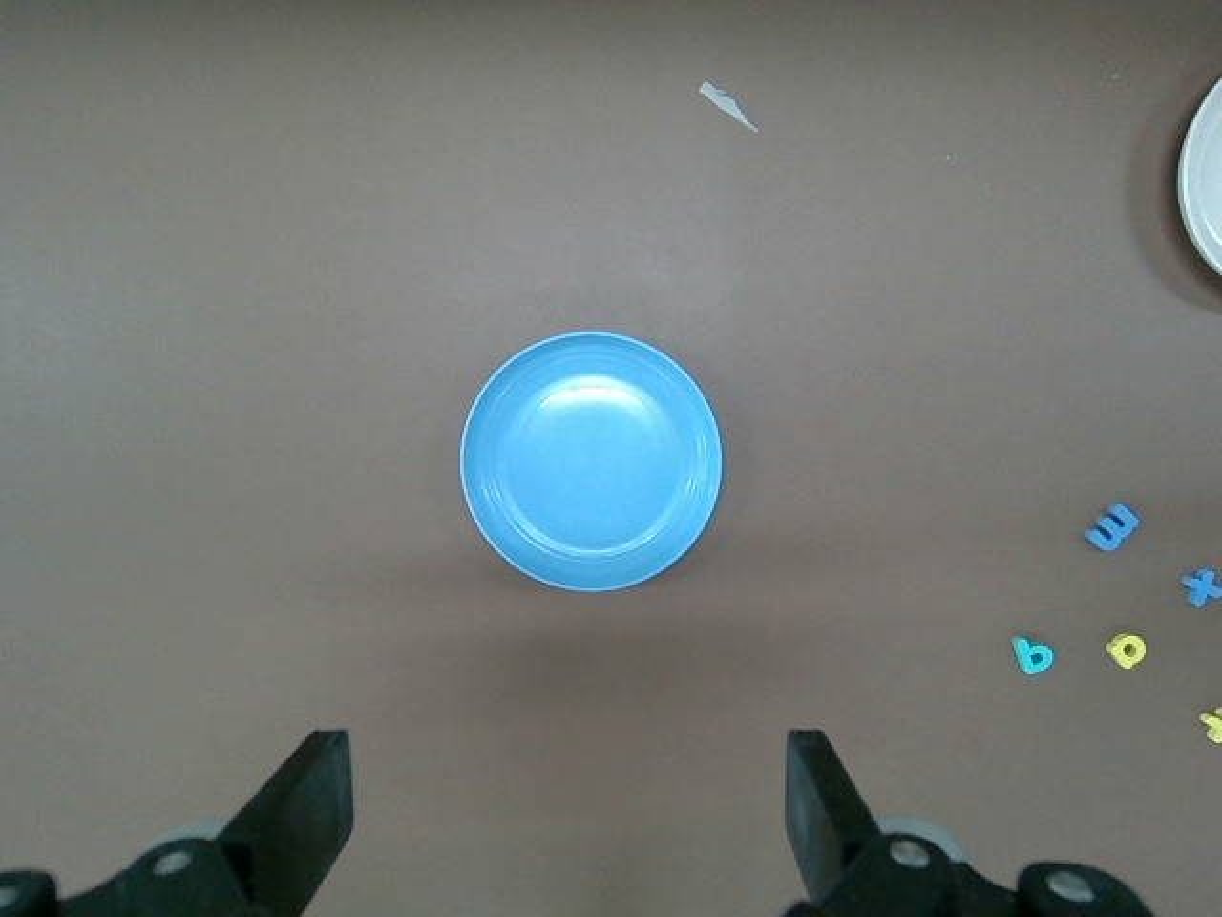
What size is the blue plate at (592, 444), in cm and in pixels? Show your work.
True size: about 19.6 cm
Edges: (461, 462), (720, 462)
Apparent size = 720 - 461 = 259 px
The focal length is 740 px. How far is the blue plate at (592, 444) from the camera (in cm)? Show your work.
Depth = focal length * true size / apparent size = 740 * 19.6 / 259 = 56.0 cm
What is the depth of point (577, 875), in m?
0.615
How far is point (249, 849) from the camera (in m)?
0.113
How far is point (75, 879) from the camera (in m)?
0.609
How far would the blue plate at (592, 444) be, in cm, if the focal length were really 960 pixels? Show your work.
Depth = focal length * true size / apparent size = 960 * 19.6 / 259 = 72.6 cm
